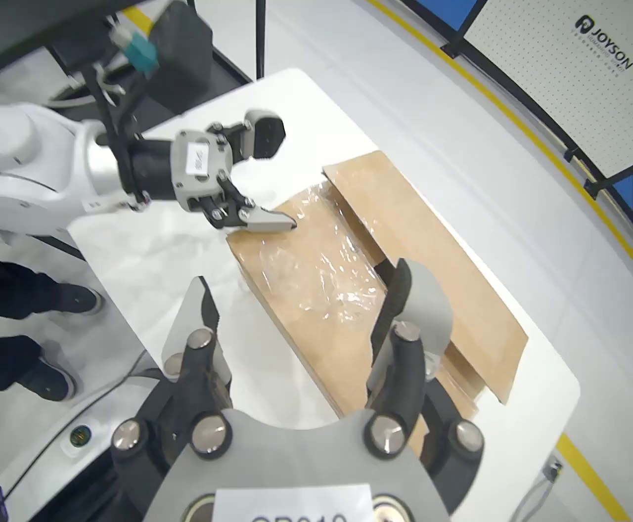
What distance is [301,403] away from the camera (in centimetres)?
37.9

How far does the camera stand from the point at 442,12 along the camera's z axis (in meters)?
1.546

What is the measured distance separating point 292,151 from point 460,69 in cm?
212.8

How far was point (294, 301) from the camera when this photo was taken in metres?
0.258

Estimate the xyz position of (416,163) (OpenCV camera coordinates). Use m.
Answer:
(0.643, -0.568, 1.365)

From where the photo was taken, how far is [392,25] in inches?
68.47

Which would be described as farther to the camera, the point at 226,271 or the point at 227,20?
the point at 227,20

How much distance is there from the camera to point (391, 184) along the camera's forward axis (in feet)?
1.028

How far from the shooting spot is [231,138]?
0.249 metres

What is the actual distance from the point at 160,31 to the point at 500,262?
5.351ft

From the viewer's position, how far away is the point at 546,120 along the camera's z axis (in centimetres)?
156.3

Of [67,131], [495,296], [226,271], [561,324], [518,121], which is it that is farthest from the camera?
[518,121]

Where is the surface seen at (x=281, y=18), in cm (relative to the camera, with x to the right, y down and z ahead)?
(-16.7, -168.1, 154.1)

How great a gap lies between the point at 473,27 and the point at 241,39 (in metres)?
1.598

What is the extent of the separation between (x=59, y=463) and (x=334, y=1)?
2.840 meters

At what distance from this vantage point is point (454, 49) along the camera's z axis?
1659mm

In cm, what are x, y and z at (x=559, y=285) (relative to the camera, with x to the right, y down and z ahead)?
(148.4, 13.6, 130.5)

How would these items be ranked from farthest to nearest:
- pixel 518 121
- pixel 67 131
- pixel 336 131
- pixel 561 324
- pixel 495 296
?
pixel 518 121 → pixel 561 324 → pixel 336 131 → pixel 495 296 → pixel 67 131

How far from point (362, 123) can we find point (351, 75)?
406mm

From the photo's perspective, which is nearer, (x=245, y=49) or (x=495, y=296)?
(x=495, y=296)

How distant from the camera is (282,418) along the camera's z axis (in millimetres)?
368

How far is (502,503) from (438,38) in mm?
2631
